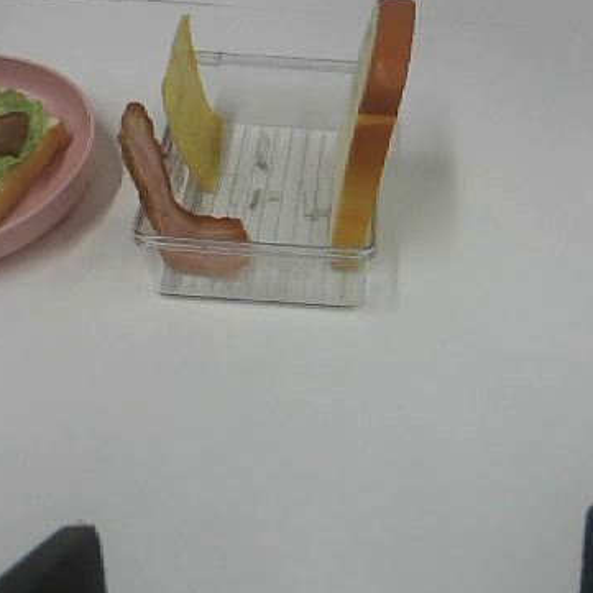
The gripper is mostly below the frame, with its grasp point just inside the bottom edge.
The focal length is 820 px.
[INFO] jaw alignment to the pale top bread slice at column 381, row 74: 0.03 metres to the right, 0.06 metres up
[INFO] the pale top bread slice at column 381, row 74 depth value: 0.41 metres
